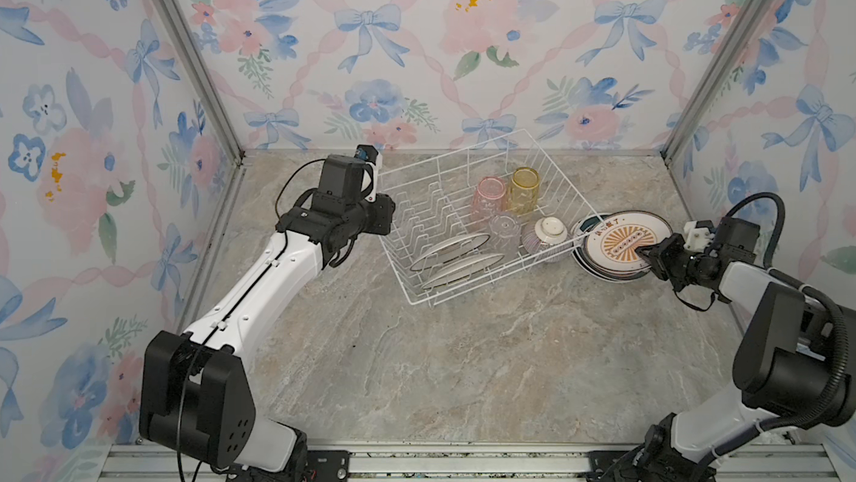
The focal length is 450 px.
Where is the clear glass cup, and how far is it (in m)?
(500, 236), 0.932 m
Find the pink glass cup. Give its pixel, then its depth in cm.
(490, 198), 98.8 cm
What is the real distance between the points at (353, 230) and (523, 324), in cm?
44.1
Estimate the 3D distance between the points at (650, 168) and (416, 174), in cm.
61.7
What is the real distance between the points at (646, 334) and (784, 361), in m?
0.46
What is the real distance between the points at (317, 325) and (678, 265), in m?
0.70
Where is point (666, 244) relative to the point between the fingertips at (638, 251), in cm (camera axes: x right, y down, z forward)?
0.6, -2.5, -9.9
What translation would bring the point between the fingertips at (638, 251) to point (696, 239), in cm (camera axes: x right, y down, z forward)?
7.7, -3.1, -7.3
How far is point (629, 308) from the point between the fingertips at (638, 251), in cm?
12.2
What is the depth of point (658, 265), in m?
0.86
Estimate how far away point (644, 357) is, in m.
0.89
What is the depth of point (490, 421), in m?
0.81
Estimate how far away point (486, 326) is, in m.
0.92
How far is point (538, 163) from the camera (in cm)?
109.2
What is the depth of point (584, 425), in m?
0.81
